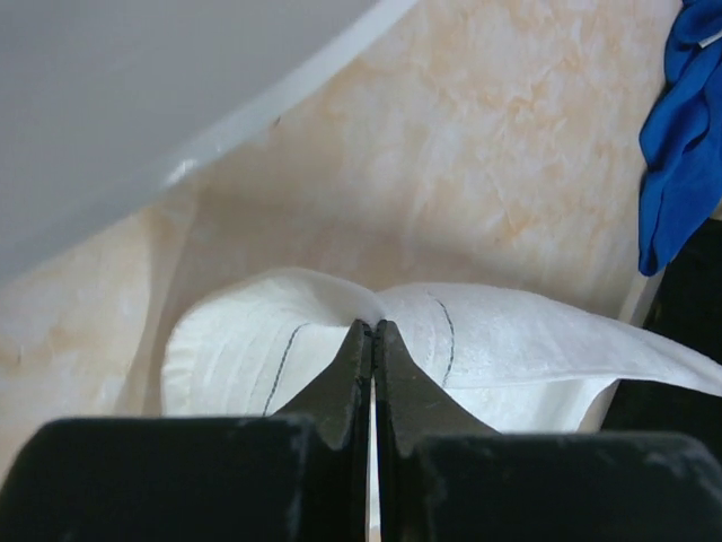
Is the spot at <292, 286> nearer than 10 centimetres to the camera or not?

no

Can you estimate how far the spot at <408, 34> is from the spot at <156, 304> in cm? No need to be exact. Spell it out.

eighteen centimetres

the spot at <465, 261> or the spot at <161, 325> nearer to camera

the spot at <161, 325>

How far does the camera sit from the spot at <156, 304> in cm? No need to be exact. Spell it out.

twenty-one centimetres

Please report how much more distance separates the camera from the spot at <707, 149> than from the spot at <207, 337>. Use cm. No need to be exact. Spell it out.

thirty centimetres

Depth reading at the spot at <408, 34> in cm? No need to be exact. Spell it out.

twenty-five centimetres

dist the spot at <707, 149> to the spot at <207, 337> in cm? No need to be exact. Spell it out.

fifty-eight centimetres

